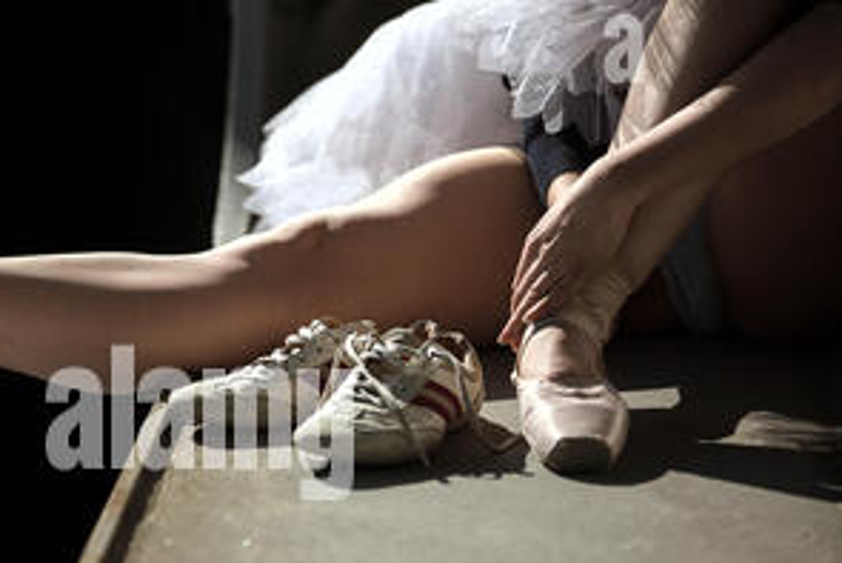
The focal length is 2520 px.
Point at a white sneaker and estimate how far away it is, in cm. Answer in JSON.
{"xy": [398, 398], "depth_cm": 213.3}
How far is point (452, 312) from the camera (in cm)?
242.4
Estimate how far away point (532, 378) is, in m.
2.189
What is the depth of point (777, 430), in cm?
221.1
